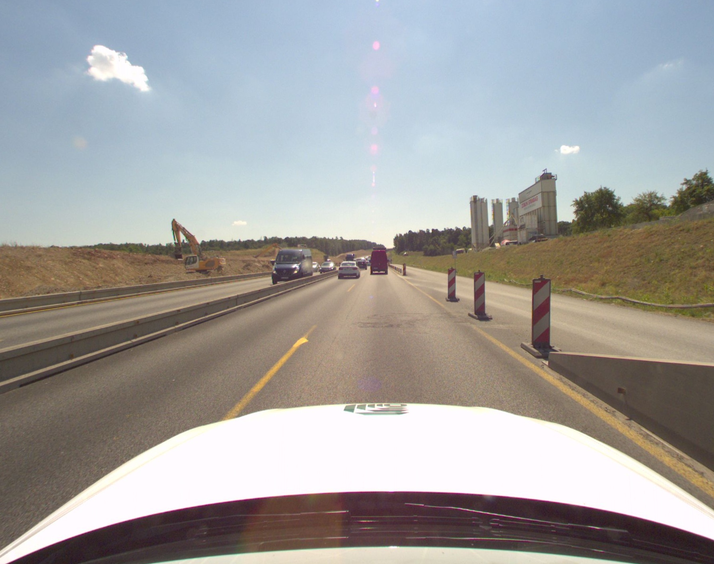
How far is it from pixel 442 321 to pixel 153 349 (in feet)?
20.5

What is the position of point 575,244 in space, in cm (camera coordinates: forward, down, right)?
(2872, -283, 1669)

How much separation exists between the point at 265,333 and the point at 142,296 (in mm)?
13418

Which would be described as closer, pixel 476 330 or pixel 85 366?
pixel 85 366

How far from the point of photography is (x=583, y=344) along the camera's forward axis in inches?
268

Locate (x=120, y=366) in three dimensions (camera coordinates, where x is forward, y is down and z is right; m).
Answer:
(6.00, 1.23, -3.54)

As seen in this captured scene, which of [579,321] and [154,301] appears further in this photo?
[154,301]

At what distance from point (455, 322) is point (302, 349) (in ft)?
13.9

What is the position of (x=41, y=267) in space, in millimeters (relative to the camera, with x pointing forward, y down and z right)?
(46127, -1770, -36614)

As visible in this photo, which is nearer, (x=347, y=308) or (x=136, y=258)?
(x=347, y=308)

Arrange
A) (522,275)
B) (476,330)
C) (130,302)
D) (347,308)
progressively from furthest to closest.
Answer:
(522,275), (130,302), (347,308), (476,330)

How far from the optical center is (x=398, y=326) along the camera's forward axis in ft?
29.4

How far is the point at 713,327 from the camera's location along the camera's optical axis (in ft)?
27.1

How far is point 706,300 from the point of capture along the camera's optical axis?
12.6 meters

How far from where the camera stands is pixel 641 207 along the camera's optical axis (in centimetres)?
6730

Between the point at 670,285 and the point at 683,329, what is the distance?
945 cm

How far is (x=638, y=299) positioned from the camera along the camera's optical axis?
14.9 meters

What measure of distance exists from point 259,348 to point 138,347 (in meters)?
2.45

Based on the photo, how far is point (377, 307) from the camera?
12848mm

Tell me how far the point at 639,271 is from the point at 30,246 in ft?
207

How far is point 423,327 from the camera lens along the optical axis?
8.74 m

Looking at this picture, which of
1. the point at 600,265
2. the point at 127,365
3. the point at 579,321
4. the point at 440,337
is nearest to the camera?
the point at 127,365

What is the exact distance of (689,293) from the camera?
46.1 feet
